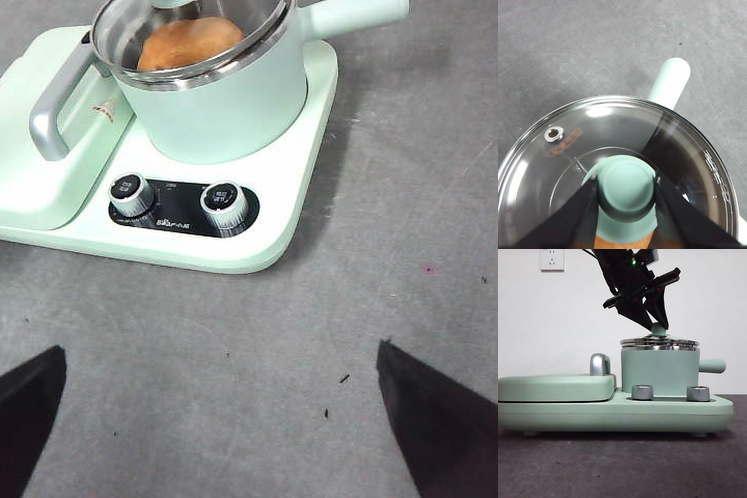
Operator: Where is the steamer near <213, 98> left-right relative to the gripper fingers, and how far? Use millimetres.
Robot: left by 6 mm
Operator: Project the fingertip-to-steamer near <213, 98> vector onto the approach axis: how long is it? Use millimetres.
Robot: 253 mm
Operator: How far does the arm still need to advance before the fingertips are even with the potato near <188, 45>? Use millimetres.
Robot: 283 mm
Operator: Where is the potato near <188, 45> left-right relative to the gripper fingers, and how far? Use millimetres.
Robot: left by 25 mm
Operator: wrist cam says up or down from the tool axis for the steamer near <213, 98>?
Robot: up
